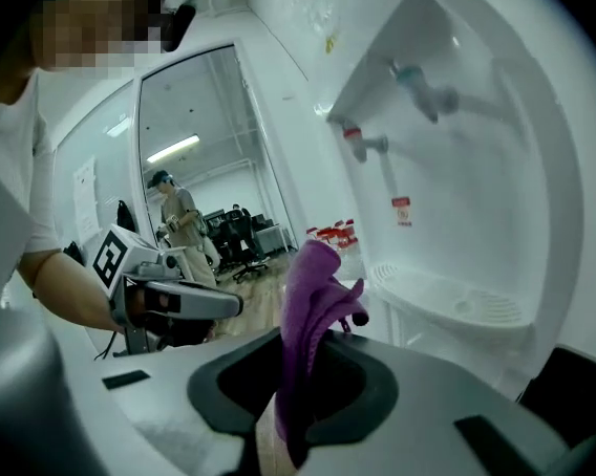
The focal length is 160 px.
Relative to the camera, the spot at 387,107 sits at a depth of 0.14 m.
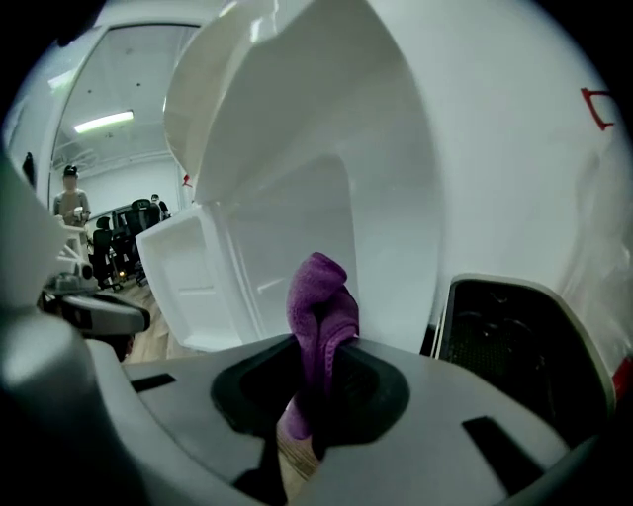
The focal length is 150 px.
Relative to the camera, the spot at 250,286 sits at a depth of 0.26 m.
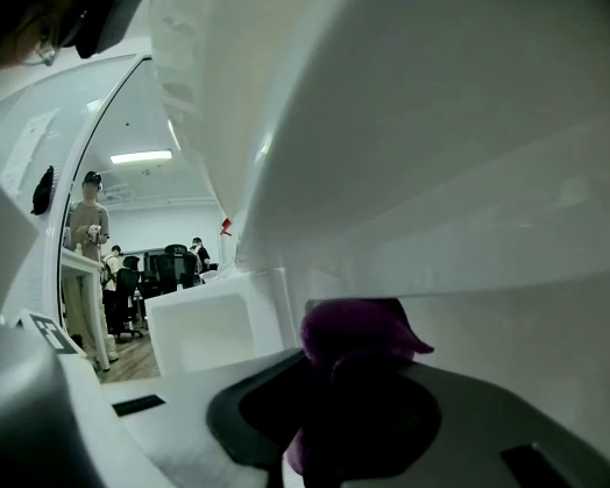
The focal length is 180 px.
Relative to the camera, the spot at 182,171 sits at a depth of 3.20 m.
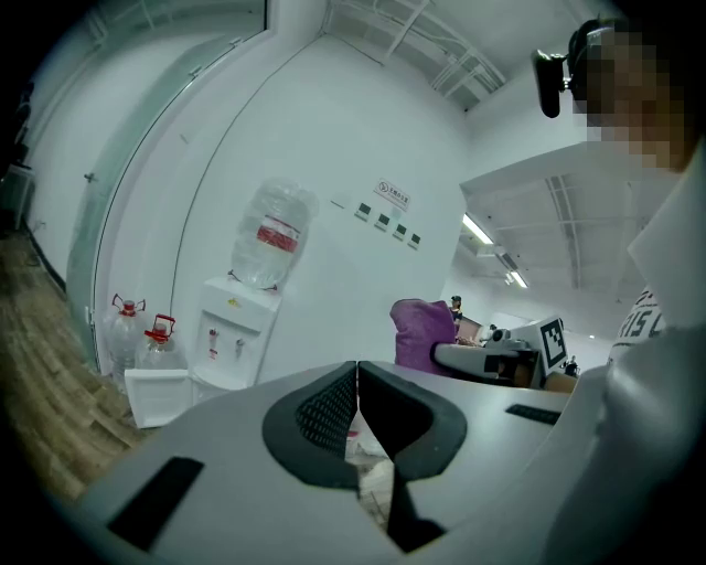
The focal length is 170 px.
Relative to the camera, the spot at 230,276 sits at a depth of 0.58 m.
